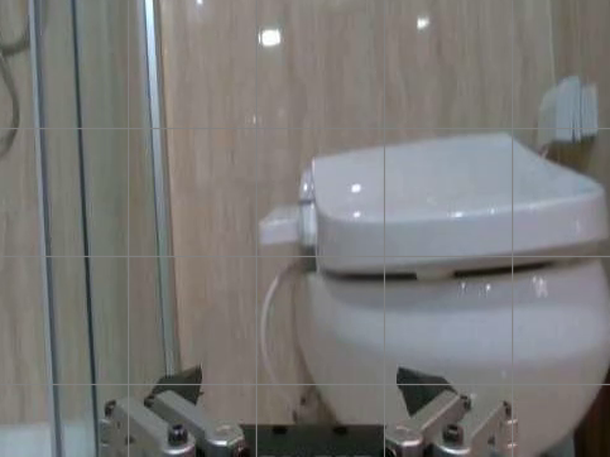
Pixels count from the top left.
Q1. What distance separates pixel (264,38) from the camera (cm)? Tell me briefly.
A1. Somewhere near 117.4 cm.

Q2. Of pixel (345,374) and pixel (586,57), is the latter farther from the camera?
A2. yep

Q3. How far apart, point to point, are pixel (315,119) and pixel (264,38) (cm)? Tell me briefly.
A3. Close to 22.6 cm.

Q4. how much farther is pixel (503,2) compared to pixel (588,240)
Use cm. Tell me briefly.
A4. About 74.6 cm.

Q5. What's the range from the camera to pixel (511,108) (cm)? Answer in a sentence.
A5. It's 117.5 cm away.

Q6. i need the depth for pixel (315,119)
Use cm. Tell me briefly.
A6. Depth: 116.7 cm.

